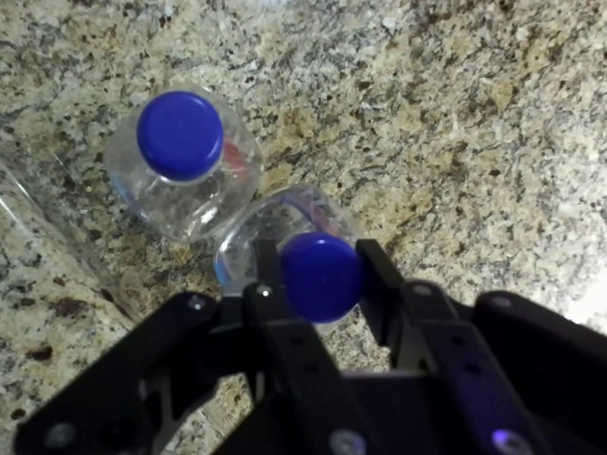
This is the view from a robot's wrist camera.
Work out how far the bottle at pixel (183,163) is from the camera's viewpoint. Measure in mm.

I'd say 156 millimetres.

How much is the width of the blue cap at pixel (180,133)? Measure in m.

I'd put it at 0.029 metres.

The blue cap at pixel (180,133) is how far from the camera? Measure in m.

The depth is 0.156 metres.

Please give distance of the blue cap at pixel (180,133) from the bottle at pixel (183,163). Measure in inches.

Close to 0.4 inches.

